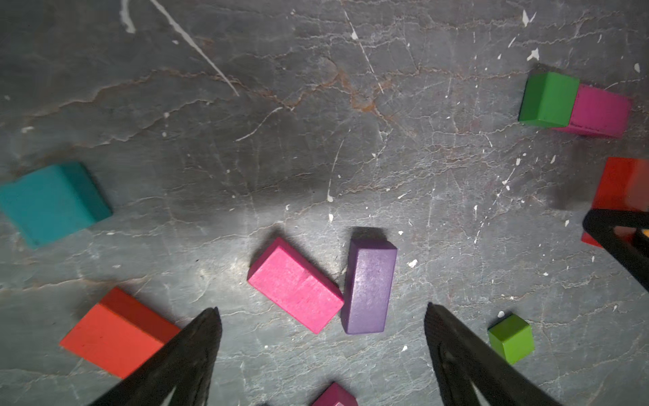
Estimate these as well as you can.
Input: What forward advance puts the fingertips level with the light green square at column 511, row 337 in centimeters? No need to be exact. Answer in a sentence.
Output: Ignoring sideways offset, the light green square at column 511, row 337 is ahead of the fingertips along the gripper's pointing direction by 6 cm.
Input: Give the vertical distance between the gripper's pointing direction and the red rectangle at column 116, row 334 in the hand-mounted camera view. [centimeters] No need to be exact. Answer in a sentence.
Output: The up/down offset of the red rectangle at column 116, row 334 from the tool axis, in the gripper's own frame, is 3 cm down.
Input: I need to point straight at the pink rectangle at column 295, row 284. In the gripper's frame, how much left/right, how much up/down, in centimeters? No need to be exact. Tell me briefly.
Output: It's 2 cm to the left and 2 cm down.
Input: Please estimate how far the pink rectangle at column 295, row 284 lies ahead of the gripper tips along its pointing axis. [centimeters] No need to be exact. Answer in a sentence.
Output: In the pointing direction, the distance still to close between the jaws and the pink rectangle at column 295, row 284 is 4 cm.
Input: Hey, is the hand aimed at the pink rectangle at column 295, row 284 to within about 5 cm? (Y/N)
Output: Y
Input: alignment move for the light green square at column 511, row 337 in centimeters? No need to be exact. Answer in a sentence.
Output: You point straight at the light green square at column 511, row 337 after moving 16 cm to the right and 10 cm down.
